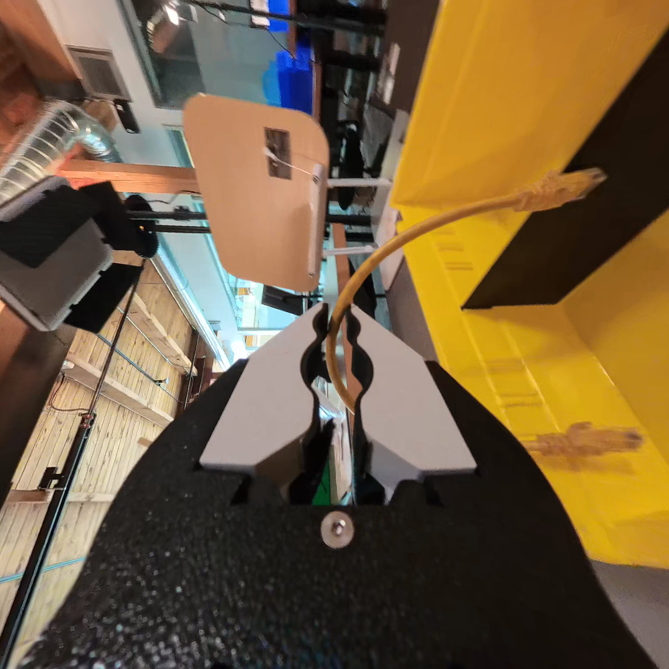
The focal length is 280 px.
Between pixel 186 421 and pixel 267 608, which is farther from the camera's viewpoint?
pixel 186 421

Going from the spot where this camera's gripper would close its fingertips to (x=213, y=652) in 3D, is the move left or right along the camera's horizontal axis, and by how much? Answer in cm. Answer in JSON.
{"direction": "left", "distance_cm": 1.7}

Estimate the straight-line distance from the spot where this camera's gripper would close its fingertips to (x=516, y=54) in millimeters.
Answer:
222

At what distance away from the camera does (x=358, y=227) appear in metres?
2.552

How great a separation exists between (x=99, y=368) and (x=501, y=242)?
4.687m

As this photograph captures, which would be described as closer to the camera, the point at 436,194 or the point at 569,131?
the point at 569,131

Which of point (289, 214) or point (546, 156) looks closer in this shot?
point (546, 156)

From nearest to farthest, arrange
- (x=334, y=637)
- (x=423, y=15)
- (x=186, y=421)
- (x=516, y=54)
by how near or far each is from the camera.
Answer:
1. (x=334, y=637)
2. (x=186, y=421)
3. (x=516, y=54)
4. (x=423, y=15)

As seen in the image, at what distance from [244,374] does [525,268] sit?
17.7 centimetres

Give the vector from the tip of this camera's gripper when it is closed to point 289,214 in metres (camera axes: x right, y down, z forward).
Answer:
(-0.083, -0.207, 0.367)

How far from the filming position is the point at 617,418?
0.160m

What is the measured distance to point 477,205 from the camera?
4.67 inches

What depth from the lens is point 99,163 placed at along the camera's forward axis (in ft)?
8.182

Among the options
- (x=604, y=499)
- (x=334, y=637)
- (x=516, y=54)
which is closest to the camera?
(x=334, y=637)

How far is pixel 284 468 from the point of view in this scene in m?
0.068

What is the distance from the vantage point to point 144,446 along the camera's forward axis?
462.0 centimetres

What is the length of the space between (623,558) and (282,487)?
155mm

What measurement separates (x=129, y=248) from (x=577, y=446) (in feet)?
3.058

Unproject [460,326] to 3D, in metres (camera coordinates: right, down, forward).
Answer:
(0.086, -0.006, 0.192)

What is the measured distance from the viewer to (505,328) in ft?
0.630

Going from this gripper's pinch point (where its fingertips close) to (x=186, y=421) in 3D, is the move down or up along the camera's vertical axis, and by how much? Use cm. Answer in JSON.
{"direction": "down", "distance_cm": 3.8}

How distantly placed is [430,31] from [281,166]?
0.929 ft

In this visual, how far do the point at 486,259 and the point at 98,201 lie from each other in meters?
0.807

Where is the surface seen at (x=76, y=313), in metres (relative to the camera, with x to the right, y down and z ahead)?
(-0.561, -0.046, 0.611)

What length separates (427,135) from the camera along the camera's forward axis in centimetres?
23.3

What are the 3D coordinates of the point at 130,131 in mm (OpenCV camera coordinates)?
(-2318, -2314, 3195)

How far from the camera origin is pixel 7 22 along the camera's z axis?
248.6 centimetres
